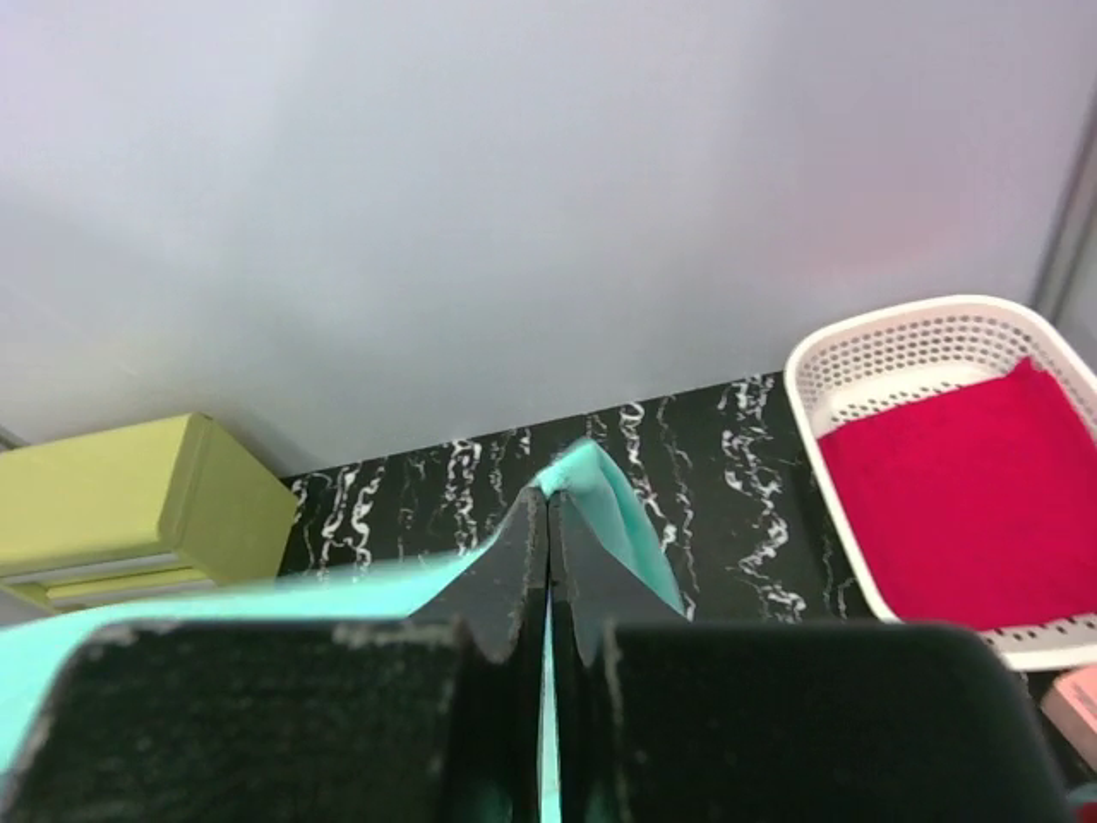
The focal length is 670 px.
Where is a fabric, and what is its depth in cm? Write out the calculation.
Position in the image: (965, 484)
Edge pixels: (939, 394), (1022, 625)
Apparent size = sqrt((1022 - 939)^2 + (625 - 394)^2) = 245 px
Actual size: about 23.0 cm
Depth = focal length * actual size / apparent size = 670 * 23.0 / 245 = 62.9 cm
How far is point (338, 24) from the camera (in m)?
0.47
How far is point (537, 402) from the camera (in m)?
0.80
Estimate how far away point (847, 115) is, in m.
0.54
